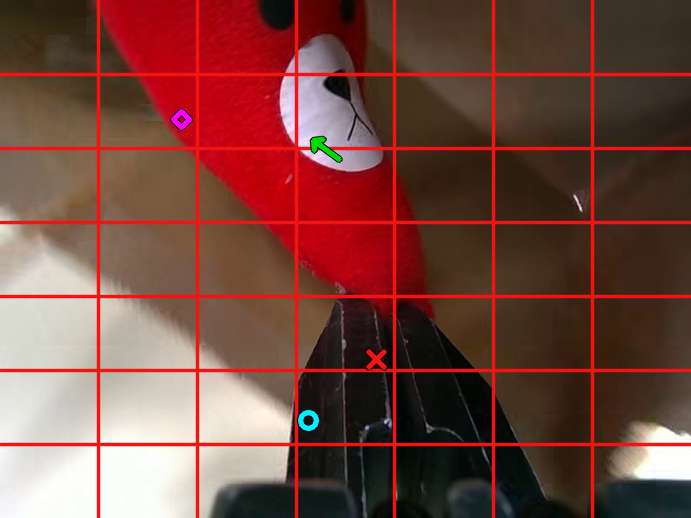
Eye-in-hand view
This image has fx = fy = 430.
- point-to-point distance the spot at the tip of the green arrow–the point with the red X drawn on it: 4 cm.
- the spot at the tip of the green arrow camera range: 8 cm.
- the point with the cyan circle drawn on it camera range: 6 cm.
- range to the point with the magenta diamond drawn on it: 8 cm.
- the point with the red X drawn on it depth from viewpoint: 7 cm.
